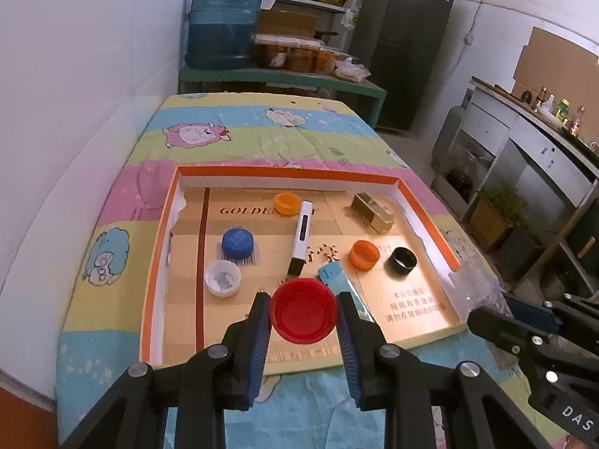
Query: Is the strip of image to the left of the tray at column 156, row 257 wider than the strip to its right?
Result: no
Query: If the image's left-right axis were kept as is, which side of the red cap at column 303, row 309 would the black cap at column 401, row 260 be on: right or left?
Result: right
